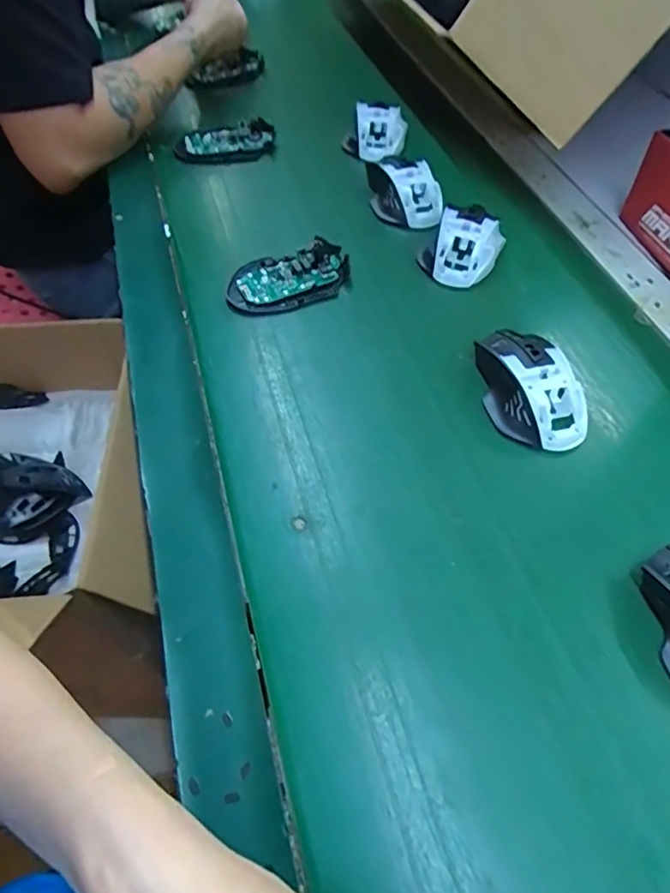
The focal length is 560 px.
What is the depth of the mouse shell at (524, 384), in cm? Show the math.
Edge pixels: (532, 334), (532, 448)
Real size ≈ 8.9 cm
Apparent size = 448 − 334 = 114 px
Distance from the camera = focal length × real size ÷ apparent size = 560 × 8.9 ÷ 114 = 43.7 cm
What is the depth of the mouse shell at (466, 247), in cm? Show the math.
Edge pixels: (484, 209), (440, 285)
Real size ≈ 8.4 cm
Apparent size = √((484 − 440)² + (285 − 209)²) = 88 px
Distance from the camera = focal length × real size ÷ apparent size = 560 × 8.4 ÷ 88 = 53.5 cm
